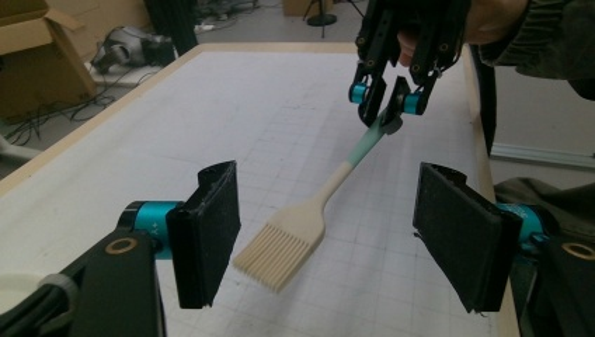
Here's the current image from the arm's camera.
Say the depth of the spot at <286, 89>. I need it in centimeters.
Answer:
That's 46.8 cm.
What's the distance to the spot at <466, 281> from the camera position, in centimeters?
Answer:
7.5 cm.
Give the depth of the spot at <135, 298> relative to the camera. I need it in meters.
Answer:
It's 0.052 m away.
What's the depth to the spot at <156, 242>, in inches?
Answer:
Maybe 3.1 in.
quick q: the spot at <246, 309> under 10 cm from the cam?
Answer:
no
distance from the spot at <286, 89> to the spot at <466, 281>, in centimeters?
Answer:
roughly 42.5 cm
